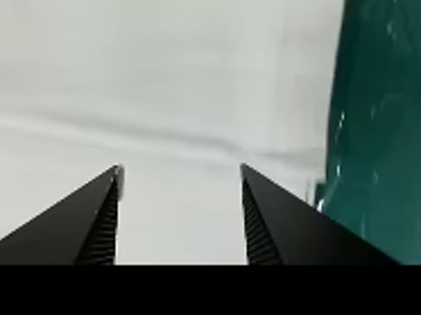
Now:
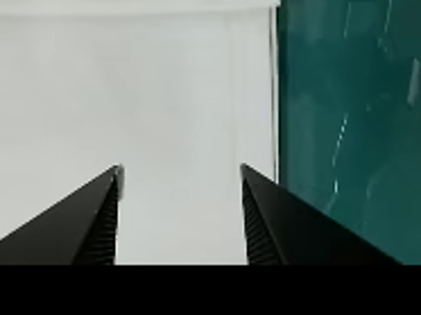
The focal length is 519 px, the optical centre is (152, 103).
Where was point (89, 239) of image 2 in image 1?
on the gripper
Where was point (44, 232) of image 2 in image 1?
on the gripper
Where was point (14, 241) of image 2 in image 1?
on the gripper
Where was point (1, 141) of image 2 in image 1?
hidden
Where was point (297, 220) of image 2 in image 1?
on the gripper
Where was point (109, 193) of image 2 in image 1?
on the gripper
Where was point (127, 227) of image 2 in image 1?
out of view
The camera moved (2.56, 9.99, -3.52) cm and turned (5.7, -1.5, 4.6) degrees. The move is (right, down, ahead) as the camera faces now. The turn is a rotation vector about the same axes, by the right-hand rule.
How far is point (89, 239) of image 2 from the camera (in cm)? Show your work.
Match in image 1: it moves with the camera, so can't triangulate
Depth ≈ 12.9 cm
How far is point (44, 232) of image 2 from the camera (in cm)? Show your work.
Match in image 1: it moves with the camera, so can't triangulate
Depth ≈ 11.8 cm
